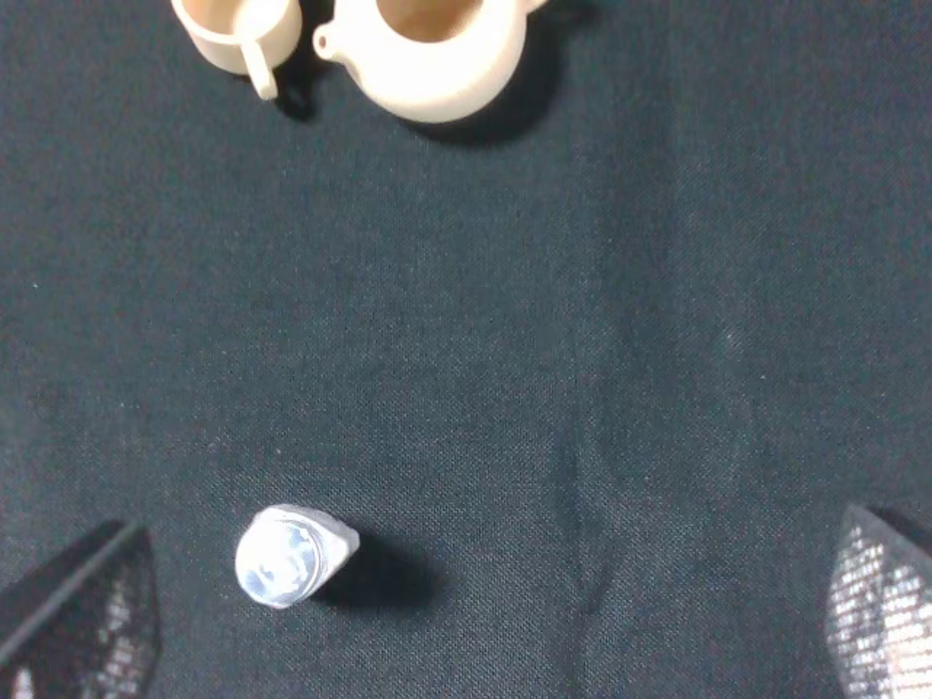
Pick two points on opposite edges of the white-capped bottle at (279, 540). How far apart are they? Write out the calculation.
True span: about 3.7 cm
Endpoints: (255, 516), (323, 584)
Span in pixels = sqrt((323 - 255)^2 + (584 - 516)^2) = 96 px
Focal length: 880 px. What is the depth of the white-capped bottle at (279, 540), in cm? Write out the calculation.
Distance from the camera = focal length * true span / span in pixels = 880 * 3.7 / 96 = 33.9 cm
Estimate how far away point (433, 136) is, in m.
0.44
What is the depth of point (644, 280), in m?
0.44
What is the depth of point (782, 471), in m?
0.43
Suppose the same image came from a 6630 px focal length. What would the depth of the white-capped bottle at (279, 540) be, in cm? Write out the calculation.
Distance from the camera = focal length * true span / span in pixels = 6630 * 3.7 / 96 = 255.5 cm
